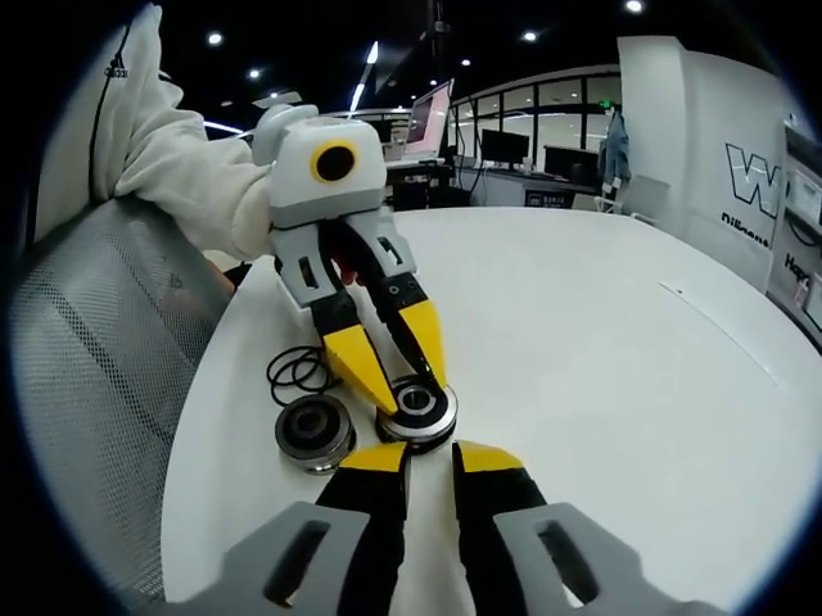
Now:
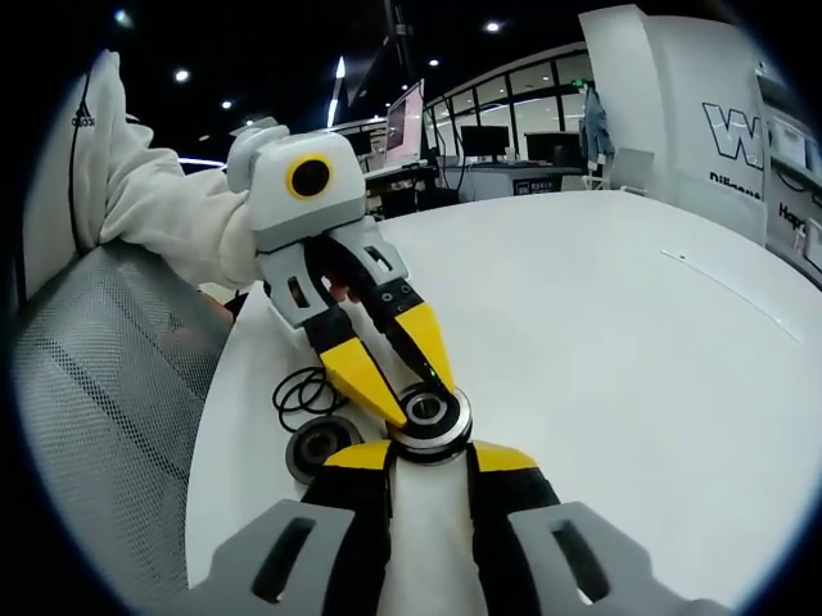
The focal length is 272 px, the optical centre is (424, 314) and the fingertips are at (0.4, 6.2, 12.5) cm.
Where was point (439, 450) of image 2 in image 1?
[424, 440]
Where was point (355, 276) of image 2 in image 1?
[365, 265]
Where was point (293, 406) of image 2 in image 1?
[286, 381]
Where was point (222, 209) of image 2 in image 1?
[242, 180]
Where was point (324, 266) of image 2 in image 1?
[335, 250]
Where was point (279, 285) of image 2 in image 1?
[290, 263]
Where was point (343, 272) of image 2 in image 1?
[354, 259]
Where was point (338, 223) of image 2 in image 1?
[355, 210]
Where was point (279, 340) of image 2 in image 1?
[280, 316]
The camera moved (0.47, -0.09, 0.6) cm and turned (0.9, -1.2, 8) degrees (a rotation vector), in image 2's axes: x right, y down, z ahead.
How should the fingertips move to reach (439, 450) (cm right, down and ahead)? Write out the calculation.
In image 1: (424, 440)
Lens distortion: small
With the camera's turn undone = (424, 440) rotated by (-0.9, 1.2, -8) degrees = (448, 444)
Disparity in x = 448 − 439 = 9 px, too small to triangulate
Depth ≈ 10.9 cm
Right of the camera ≈ 0.7 cm
Down from the camera ≈ 6.0 cm
From the fingertips = (right, down, depth) − fingertips = (0.7, 6.0, 10.9) − (0.4, 6.2, 12.5) = (0.3, -0.2, -1.6) cm
Is that point where the fingertips would close? yes
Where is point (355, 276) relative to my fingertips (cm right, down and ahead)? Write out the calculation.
In image 1: (365, 265)
Lens distortion: small
With the camera's turn undone = (365, 265) rotated by (-0.9, 1.2, -8) degrees = (365, 278)
Disparity in x = 365 − 355 = 10 px
Pixels from centre = 365 − 424 = -59 px
Depth = (focal length × move right − pixels from centre × move ahead) / disparity = (272 × 0.47 − (-59) × 0.6) / 10 = (127.84 − (-35.4)) / 10 = 163.24 / 10 = 16.3 cm
Right of the camera ≈ -4.3 cm
Down from the camera ≈ -2.4 cm
From the fingertips = (right, down, depth) − fingertips = (-4.3, -2.4, 16.3) − (0.4, 6.2, 12.5) = (-4.7, -8.6, 3.8) cm
Is that point where the fingertips would close? no
